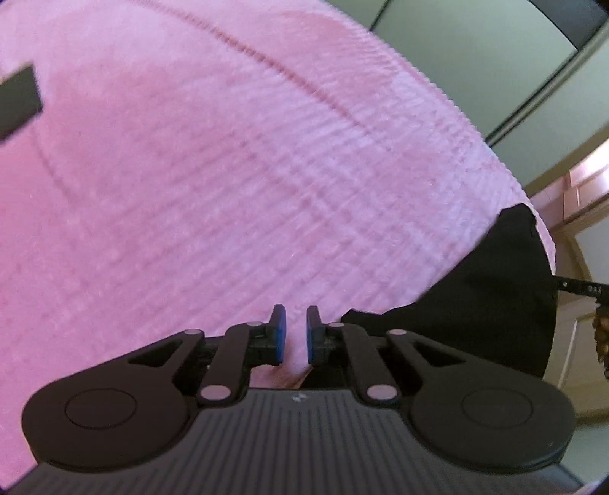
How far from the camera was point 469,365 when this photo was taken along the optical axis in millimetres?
65

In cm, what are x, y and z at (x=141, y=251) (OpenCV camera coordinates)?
(-11.2, 0.0, 17.2)

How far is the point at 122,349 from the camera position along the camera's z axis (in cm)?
14.4

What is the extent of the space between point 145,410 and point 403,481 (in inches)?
2.16

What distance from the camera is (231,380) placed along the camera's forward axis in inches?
2.56

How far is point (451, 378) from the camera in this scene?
0.061 metres

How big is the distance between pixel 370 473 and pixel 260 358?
0.224 feet

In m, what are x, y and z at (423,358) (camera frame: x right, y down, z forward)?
(0.035, 0.031, 0.073)

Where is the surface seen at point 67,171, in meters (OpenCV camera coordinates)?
(-0.203, -0.069, 0.172)

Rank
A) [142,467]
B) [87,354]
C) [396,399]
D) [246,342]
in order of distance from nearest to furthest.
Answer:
[142,467] < [396,399] < [246,342] < [87,354]

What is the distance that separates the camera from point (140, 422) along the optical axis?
0.045 metres

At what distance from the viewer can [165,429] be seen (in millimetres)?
45

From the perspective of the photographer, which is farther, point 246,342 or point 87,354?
point 87,354

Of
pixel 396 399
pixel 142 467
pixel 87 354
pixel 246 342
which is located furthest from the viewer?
pixel 87 354

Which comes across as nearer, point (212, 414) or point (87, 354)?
point (212, 414)

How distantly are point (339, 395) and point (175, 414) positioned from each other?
3.8 centimetres

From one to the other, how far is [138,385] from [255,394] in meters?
0.031

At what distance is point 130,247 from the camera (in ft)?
0.560

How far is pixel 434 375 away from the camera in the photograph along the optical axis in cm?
6.4

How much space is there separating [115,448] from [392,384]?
6.5cm

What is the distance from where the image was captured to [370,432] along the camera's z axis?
0.048 meters
